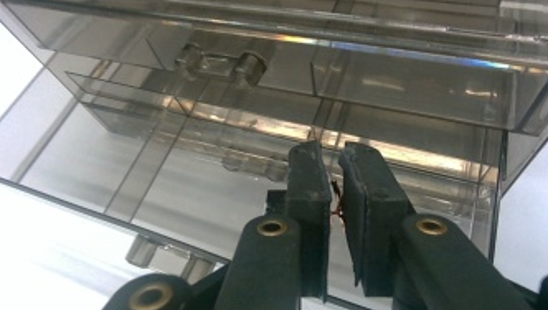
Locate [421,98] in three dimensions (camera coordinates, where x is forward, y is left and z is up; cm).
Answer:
(11.9, -5.1, 2.0)

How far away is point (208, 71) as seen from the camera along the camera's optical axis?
14.1cm

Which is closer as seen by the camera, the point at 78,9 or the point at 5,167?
the point at 78,9

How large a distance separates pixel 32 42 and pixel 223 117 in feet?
0.332

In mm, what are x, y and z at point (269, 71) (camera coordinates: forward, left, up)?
(136, 1, 32)

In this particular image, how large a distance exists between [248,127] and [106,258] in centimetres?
10.5

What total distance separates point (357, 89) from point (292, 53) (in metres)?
0.027

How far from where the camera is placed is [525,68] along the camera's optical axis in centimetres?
9.3

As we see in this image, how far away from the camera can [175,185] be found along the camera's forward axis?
0.218 meters

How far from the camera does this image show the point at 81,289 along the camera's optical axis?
7.64 inches

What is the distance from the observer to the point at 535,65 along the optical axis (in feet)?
0.299

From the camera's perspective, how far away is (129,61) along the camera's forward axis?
169mm

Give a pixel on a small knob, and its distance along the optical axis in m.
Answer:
(220, 60), 0.138 m

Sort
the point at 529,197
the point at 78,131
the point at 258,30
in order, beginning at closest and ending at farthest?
1. the point at 258,30
2. the point at 529,197
3. the point at 78,131

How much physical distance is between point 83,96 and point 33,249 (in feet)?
0.300

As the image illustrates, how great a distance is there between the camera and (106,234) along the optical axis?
0.209 meters

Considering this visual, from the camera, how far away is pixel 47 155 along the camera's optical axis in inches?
9.84

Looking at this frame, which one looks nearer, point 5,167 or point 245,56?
point 245,56
